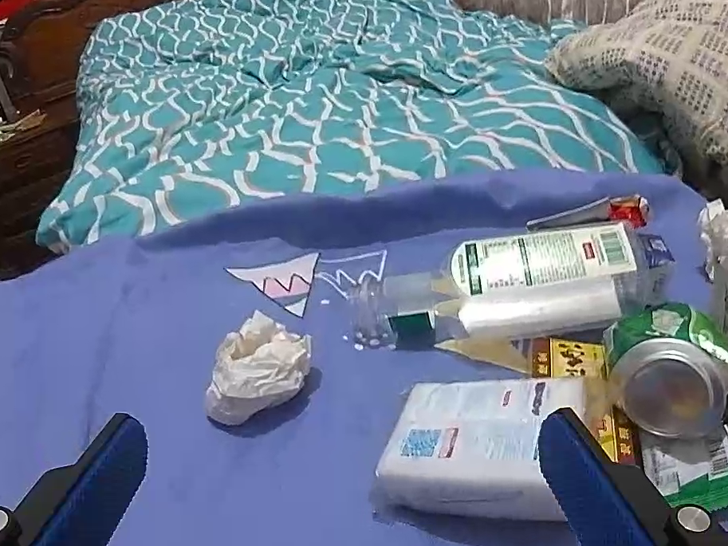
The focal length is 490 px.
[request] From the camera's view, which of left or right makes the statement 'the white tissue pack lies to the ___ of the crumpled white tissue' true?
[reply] right
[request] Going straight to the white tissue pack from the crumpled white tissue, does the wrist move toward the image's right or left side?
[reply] right
